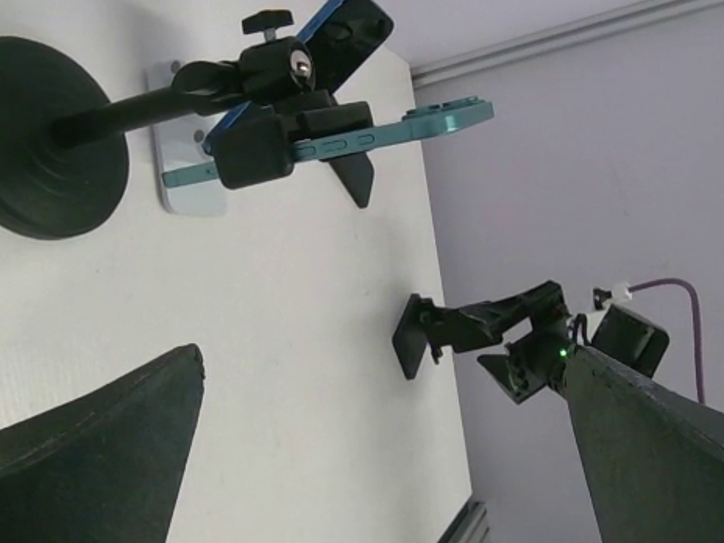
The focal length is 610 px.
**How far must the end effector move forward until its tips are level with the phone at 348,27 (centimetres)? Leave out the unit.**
28.9

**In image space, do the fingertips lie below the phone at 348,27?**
yes

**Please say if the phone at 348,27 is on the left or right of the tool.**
left

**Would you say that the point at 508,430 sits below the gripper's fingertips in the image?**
yes

